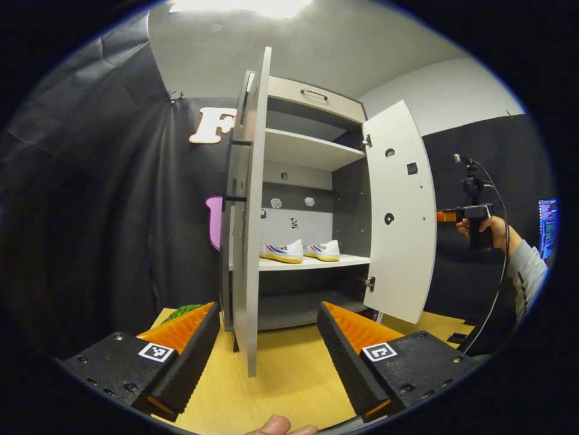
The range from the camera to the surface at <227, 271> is 42.9 centimeters.
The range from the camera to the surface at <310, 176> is 90.6 centimeters.
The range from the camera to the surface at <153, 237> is 75.4 centimeters.
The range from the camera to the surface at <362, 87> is 169.4 centimeters.
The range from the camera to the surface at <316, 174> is 92.0 centimeters.
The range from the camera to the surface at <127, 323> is 46.3 centimeters.
